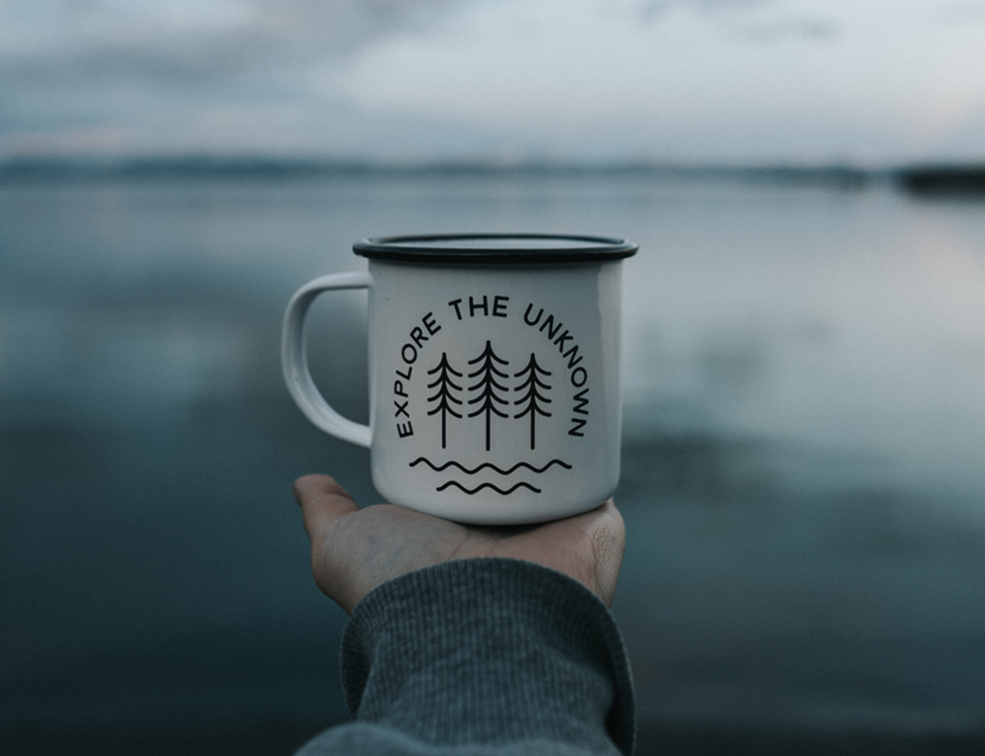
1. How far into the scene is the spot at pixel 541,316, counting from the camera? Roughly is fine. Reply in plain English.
It's about 34 centimeters away.
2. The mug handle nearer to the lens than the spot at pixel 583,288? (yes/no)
no
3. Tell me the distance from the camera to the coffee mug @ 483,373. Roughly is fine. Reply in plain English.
34 centimeters, roughly.
